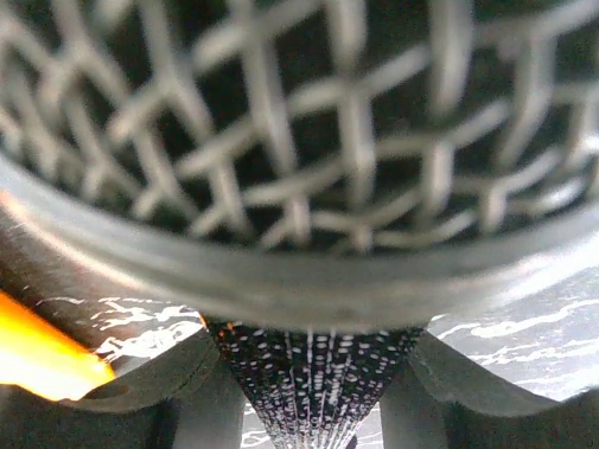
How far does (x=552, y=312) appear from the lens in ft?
0.786

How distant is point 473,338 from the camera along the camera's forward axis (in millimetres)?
248

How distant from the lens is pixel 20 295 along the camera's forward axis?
164mm

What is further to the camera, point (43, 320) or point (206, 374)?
point (43, 320)

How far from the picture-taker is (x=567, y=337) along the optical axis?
266mm

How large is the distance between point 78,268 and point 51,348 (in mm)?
31

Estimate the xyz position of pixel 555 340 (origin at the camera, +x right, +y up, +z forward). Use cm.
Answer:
(15.3, -7.0, 26.9)

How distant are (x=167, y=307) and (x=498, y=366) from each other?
212 millimetres

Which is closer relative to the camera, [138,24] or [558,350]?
[138,24]

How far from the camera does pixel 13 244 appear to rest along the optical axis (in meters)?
0.145

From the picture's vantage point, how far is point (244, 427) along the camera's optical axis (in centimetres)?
6.3

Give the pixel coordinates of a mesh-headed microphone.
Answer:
(306, 126)

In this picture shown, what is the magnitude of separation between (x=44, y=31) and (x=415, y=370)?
0.074 meters

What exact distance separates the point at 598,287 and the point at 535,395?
23.7 cm

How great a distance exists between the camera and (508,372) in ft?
0.964

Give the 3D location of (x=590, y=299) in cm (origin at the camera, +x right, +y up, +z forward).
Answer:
(15.2, -3.9, 23.5)

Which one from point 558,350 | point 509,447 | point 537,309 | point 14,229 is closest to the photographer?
point 509,447

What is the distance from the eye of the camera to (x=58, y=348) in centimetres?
16.7
